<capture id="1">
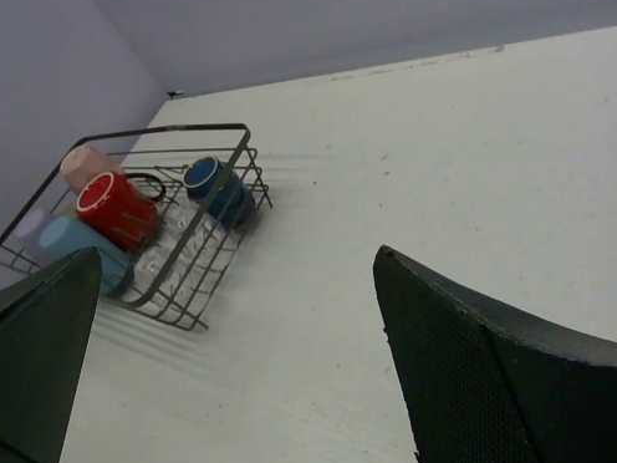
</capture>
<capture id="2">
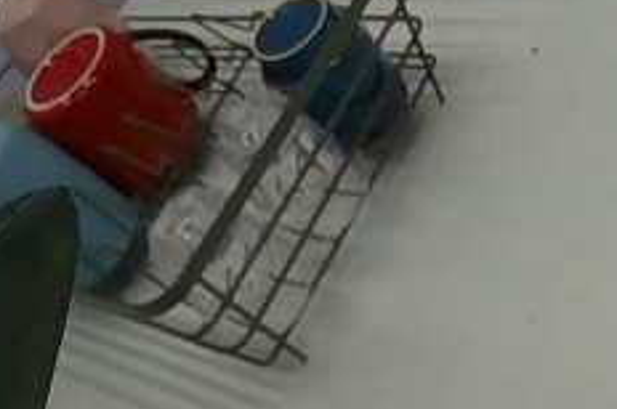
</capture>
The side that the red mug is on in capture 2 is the left.
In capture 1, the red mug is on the left.
